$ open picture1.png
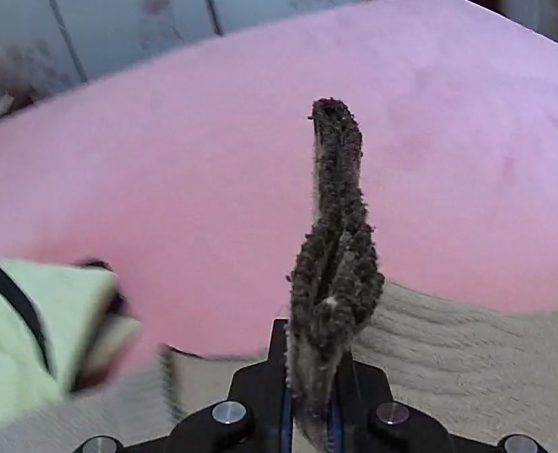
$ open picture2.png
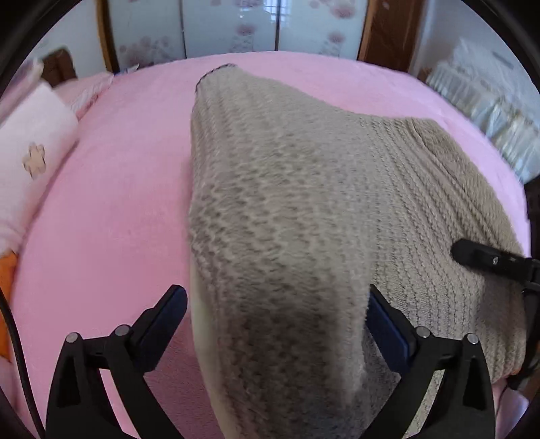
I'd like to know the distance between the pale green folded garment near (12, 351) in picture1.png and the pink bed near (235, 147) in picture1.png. 41.0 centimeters.
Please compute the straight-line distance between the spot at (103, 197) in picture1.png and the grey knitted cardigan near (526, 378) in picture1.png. 59.8 centimeters.
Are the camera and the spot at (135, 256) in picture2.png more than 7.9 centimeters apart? Yep.
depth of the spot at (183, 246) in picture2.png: 19.7 centimeters.
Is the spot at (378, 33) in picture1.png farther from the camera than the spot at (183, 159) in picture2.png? Yep.
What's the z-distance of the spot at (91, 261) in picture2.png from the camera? 17.8 centimeters.
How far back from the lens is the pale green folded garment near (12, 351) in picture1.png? 34.5 centimeters.
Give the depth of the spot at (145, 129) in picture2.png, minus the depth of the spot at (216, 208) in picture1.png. -17.7 centimeters.
